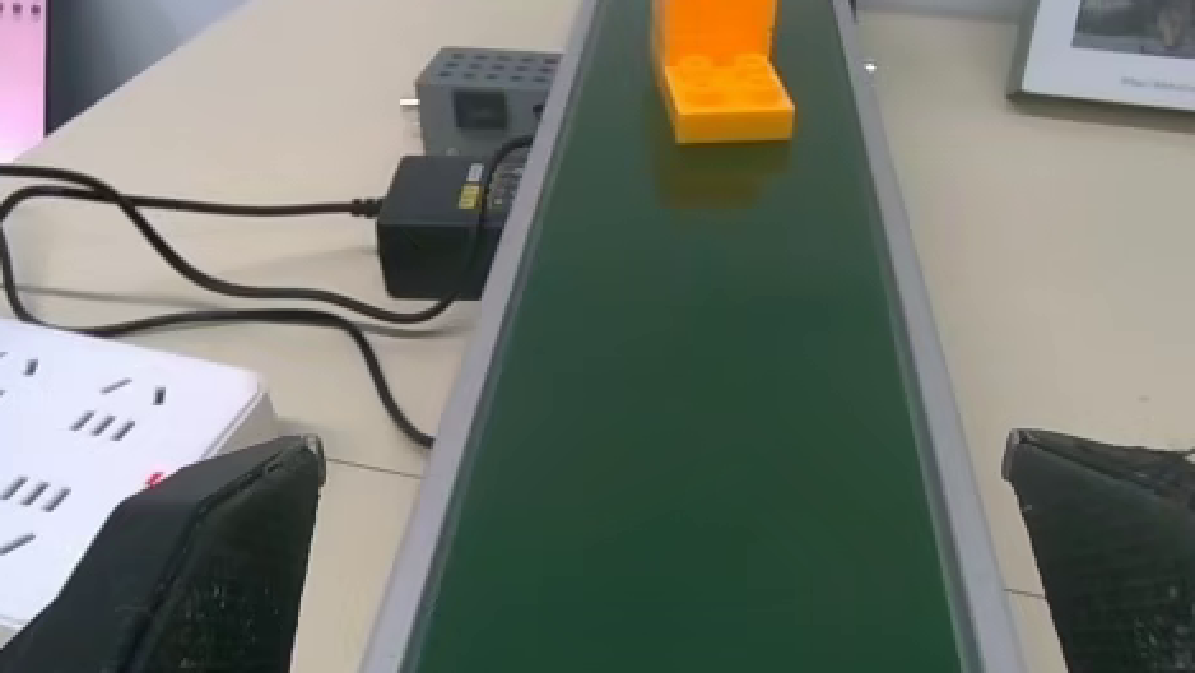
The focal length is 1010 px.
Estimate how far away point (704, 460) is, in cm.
19.2
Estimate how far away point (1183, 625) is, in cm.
7.3
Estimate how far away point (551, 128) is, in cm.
30.5
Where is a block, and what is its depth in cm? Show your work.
Pixel: (722, 103)
Opposite edges: (665, 102), (789, 96)
Size in pixels = √((789 - 665)² + (102 - 96)²) = 124 px
Real size ≈ 3.7 cm
Depth = focal length · real size / size in pixels = 1010 · 3.7 / 124 = 30.1 cm
